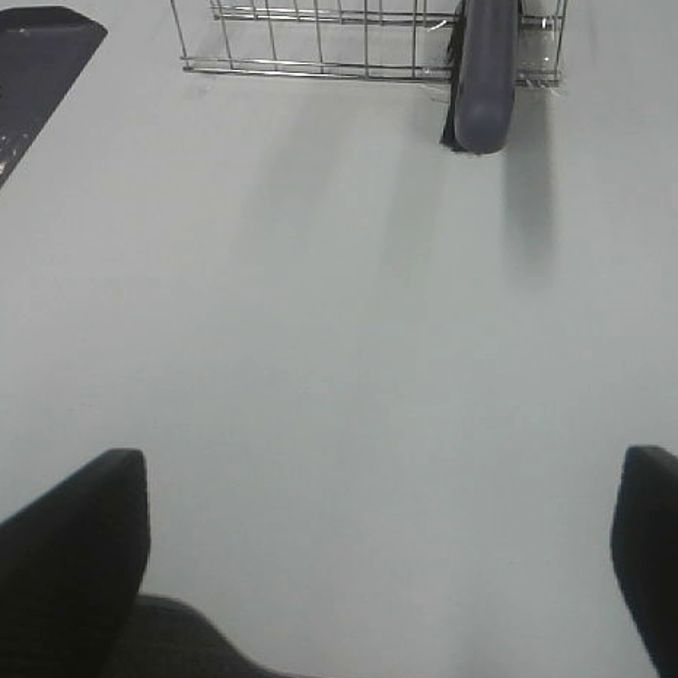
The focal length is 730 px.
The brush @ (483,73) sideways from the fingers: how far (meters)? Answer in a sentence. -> The lateral offset of the brush @ (483,73) from the gripper fingertips is 0.055m right.
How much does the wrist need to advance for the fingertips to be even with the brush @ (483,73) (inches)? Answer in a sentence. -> Moving straight along its axis, the tool tip reaches the level of the brush @ (483,73) after 10.6in.
